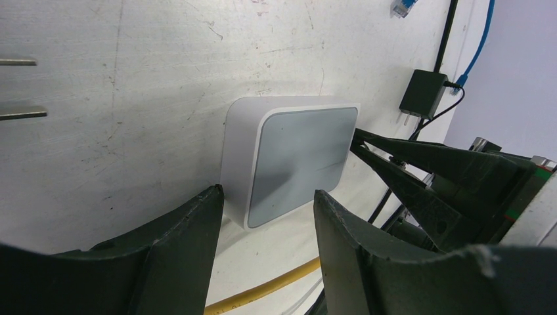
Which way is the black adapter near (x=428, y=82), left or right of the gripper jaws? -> Looks like right.
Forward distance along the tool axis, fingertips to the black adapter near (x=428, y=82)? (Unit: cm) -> That'd be 18.8 centimetres.
